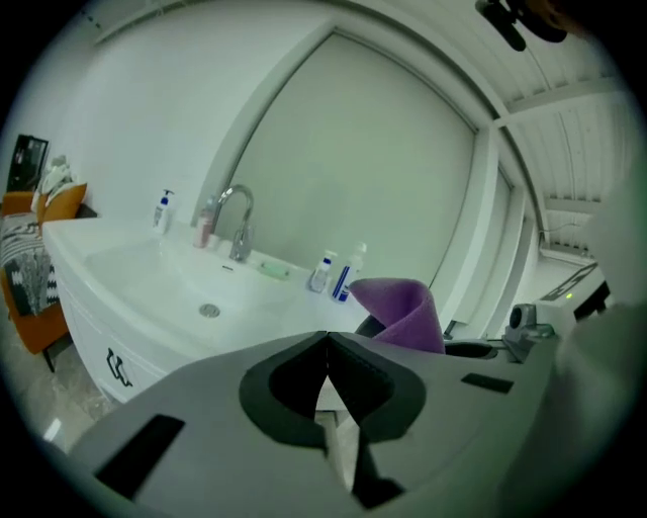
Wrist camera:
Give the depth of the spot at pixel [274, 317] relative to the camera. Roughly is fine.
Answer: About 475 millimetres.
How far is the spot at pixel [209, 335] located from the spot at pixel [192, 327]? Roughly is fine.
Answer: About 57 millimetres.
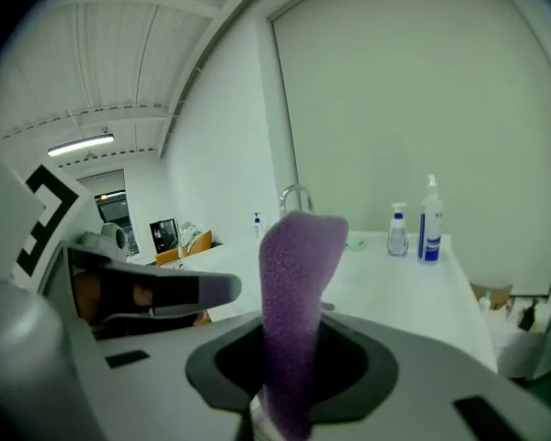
Give the depth of the spot at pixel [193, 136] relative to the camera. Roughly is fine.
Answer: About 1652 millimetres.
How far is the spot at pixel [379, 256] located from the spot at pixel [193, 136]? Roughly is fine.
Answer: About 2118 millimetres.
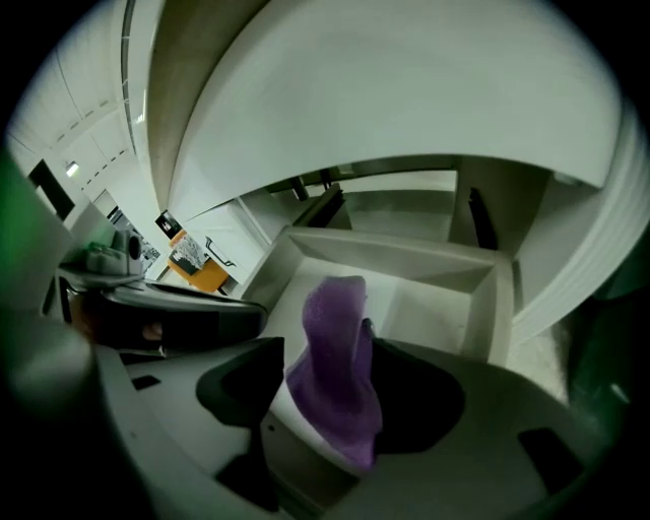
Give the depth of the open drawer at [447, 267] relative to the camera. Roughly is fine.
Answer: About 112 millimetres.
How far is the spot at pixel [238, 210] located from the open drawer at [447, 267]? Roughly is fine.
Answer: About 236 millimetres.
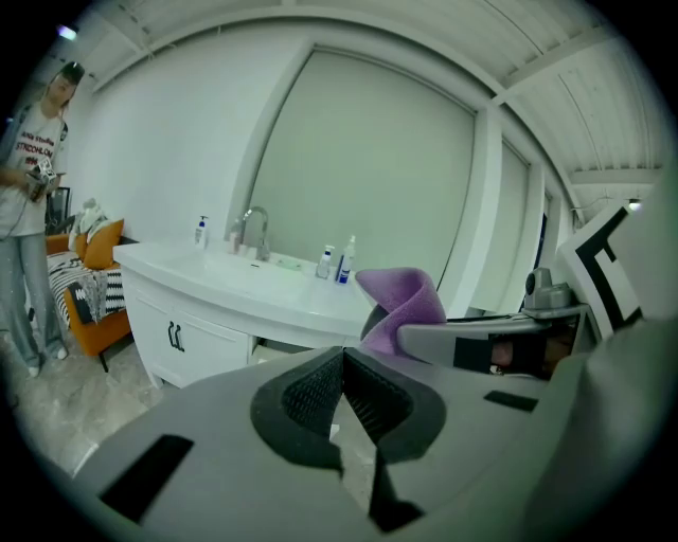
Give the depth of the spot at pixel [402, 238] relative to the camera. Roughly is fine.
Answer: About 1097 millimetres.
How far is the spot at pixel [336, 340] located from the spot at pixel [326, 363]? Roughly is fine.
Answer: About 406 millimetres.
